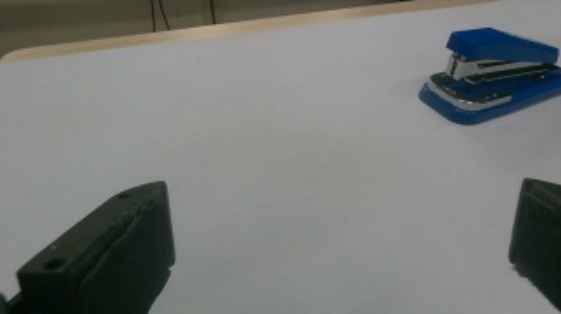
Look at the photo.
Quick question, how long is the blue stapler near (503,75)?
About 4.5 inches.
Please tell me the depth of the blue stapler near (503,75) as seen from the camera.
About 11.5 inches.
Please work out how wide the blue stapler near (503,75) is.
About 2.6 inches.
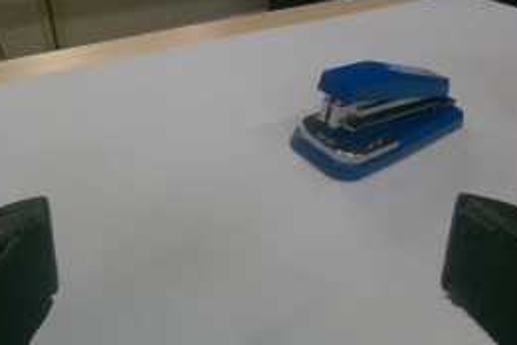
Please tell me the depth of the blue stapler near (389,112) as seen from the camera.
About 11.1 inches.
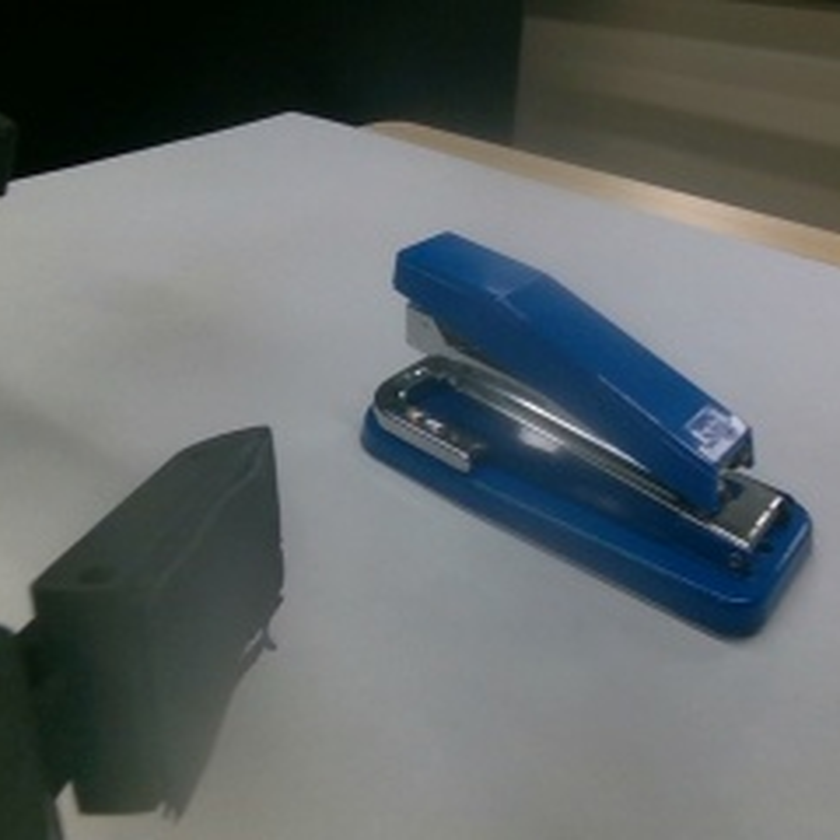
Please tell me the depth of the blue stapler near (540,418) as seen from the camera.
About 8.4 inches.
